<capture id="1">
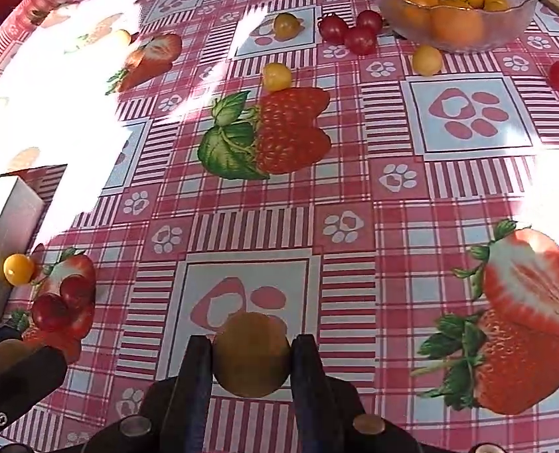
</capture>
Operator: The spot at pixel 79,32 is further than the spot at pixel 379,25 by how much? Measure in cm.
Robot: 19.7
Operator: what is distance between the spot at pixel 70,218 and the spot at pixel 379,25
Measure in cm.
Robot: 25.3
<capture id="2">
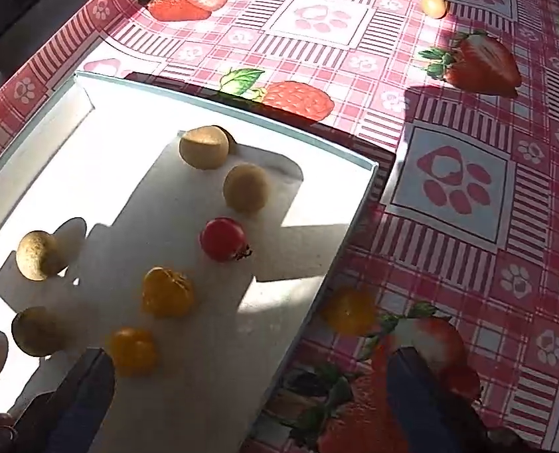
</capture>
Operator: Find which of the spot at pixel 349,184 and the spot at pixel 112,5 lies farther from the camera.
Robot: spot at pixel 112,5
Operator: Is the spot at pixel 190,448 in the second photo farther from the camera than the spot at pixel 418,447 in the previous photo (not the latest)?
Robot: Yes.
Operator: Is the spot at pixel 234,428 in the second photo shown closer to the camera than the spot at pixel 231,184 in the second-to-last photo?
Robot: Yes.
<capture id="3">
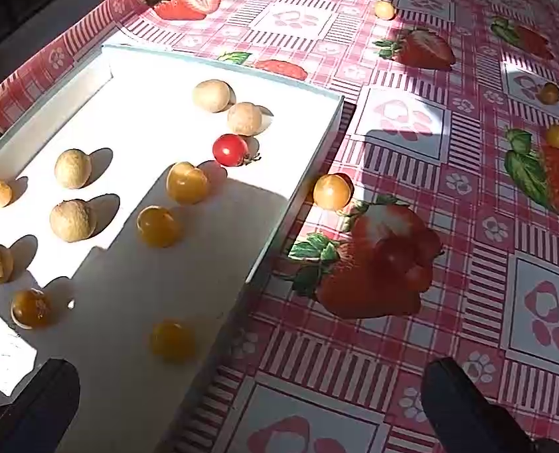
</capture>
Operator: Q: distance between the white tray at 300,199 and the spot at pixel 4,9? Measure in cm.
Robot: 194.5
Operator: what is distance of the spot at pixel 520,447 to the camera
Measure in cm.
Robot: 6.4
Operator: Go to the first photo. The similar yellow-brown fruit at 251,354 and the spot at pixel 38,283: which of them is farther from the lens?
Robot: spot at pixel 38,283
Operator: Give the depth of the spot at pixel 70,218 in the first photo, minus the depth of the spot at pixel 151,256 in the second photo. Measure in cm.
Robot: 5.0
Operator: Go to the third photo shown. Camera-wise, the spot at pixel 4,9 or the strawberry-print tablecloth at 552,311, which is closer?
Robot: strawberry-print tablecloth at 552,311
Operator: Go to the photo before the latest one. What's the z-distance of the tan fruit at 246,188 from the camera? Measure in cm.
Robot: 20.3
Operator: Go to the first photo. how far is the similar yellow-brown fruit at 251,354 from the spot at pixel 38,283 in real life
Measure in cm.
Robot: 19.0
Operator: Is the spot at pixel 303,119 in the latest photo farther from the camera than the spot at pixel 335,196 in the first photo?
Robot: Yes.
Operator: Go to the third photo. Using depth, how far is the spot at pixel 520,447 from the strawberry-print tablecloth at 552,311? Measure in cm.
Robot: 18.2
